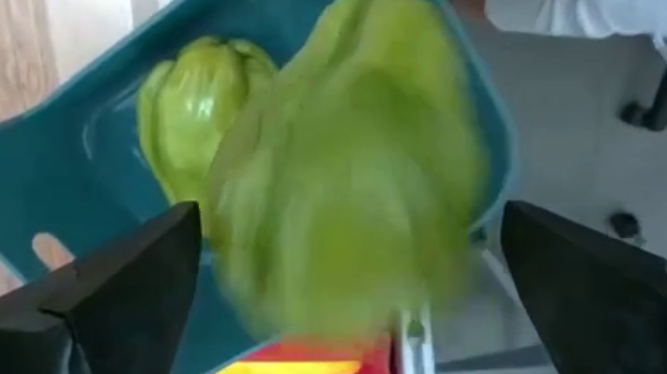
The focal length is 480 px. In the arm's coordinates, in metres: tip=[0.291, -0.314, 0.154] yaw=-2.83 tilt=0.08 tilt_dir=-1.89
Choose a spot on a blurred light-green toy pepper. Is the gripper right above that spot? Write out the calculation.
Blurred light-green toy pepper: at (347, 168)
Going straight down, the gripper lands at: (352, 226)
Offset right in the image ≈ -0.002 m
Offset up in the image ≈ 0.014 m
Image right, in the arm's axes = (cos(yaw), sin(yaw)) = (cos(-2.83), sin(-2.83)) = (-0.952, -0.307)
Image up, in the arm's axes = (-sin(yaw), cos(yaw)) = (0.307, -0.952)
Move = offset right × image right + offset up × image up = -0.002 × (-0.952, -0.307) + 0.014 × (0.307, -0.952) = (0.006, -0.013) m
New position = tip + move = (0.291, -0.314) + (0.006, -0.013) = (0.297, -0.327) m
Length of the move = √(0.006² + (-0.013)²) = 0.014 m
Lined up (within 0.02 m)? 0.014 < 0.02, so yes
